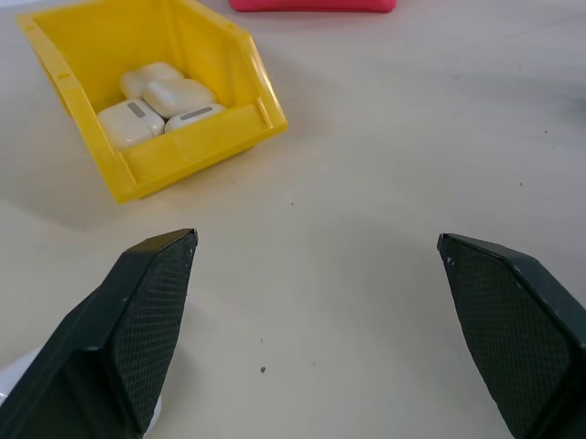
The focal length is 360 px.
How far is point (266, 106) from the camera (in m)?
0.25
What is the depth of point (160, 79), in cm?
29.8
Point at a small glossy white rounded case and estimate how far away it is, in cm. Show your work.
Position in the image: (171, 98)
Edges: (145, 100), (214, 97)
Span in the image = sqrt((214 - 145)**2 + (100 - 97)**2) = 69 px
Actual span ~ 5.5 cm
Distance from the camera = focal length * actual span / span in the image = 360 * 5.5 / 69 = 28.7 cm
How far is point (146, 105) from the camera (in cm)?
28.6
